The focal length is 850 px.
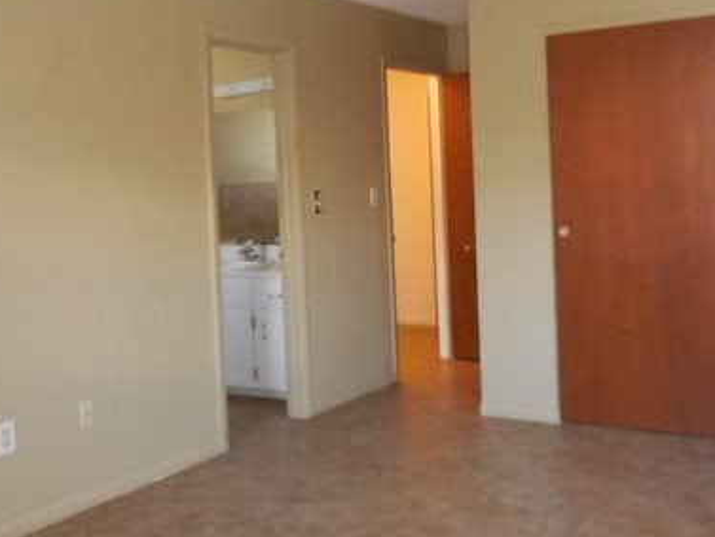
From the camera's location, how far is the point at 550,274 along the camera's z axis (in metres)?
4.31

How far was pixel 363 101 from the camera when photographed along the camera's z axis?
5.07m

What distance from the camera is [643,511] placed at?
10.7 feet

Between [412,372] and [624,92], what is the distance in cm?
246

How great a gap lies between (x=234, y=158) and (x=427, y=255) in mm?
2219

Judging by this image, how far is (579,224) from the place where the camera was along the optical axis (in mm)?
4195

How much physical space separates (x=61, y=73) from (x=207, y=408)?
167cm

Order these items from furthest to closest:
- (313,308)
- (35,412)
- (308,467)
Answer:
1. (313,308)
2. (308,467)
3. (35,412)

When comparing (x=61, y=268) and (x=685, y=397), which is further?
(x=685, y=397)

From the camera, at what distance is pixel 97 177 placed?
3.52 m

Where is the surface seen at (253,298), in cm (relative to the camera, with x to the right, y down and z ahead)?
(-61, 17, 504)

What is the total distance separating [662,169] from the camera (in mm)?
3960

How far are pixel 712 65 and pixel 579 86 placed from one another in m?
0.63

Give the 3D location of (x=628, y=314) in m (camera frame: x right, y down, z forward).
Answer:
(1.33, 0.22, 4.13)

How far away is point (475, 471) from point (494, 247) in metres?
1.22

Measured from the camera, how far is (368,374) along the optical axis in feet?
17.0

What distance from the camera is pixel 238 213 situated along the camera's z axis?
5734 mm

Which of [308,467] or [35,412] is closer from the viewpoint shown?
[35,412]

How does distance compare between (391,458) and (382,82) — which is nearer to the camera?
(391,458)

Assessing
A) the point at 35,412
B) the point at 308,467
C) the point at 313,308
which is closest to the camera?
the point at 35,412

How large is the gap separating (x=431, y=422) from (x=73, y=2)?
2.68 m

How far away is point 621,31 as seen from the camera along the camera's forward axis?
13.1 ft

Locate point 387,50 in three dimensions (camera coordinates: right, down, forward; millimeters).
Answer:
(192, -1377, 5269)
